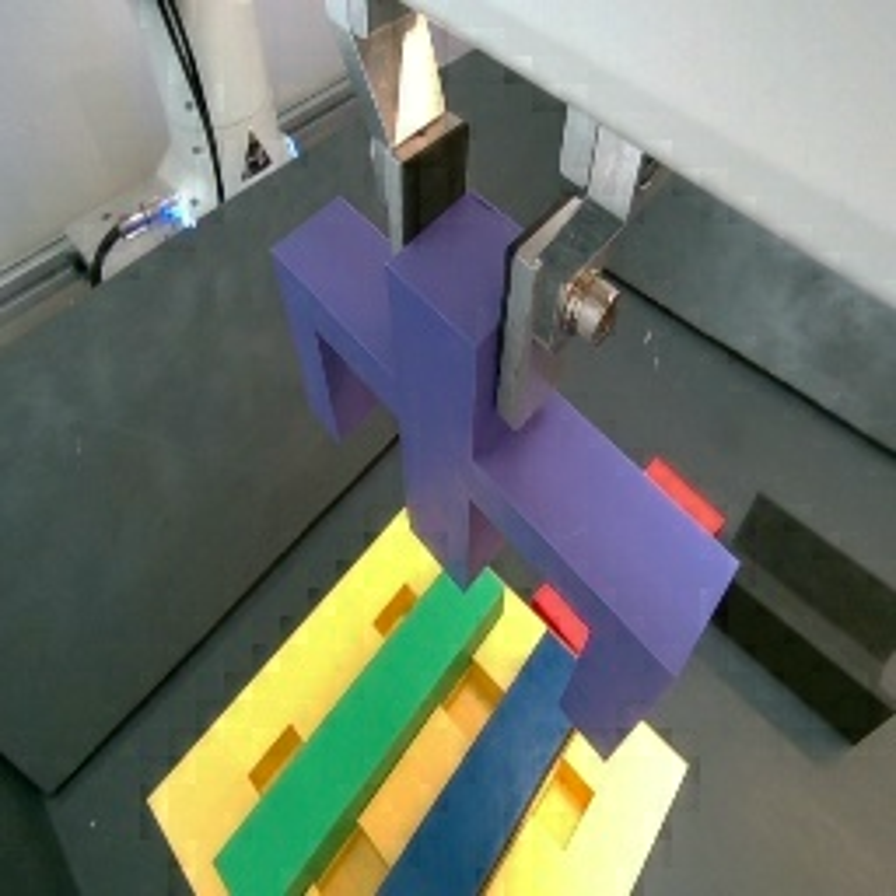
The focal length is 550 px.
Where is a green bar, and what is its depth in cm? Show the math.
Position in the image: (292, 838)
Edge pixels: (332, 710), (392, 757)
Size in pixels = √((392 − 332)² + (757 − 710)²) = 76 px
Physical size ≈ 4.1 cm
Depth = focal length × physical size ÷ size in pixels = 550 × 4.1 ÷ 76 = 29.7 cm
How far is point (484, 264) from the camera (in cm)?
13.6
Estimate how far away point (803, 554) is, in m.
0.43
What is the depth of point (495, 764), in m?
0.30
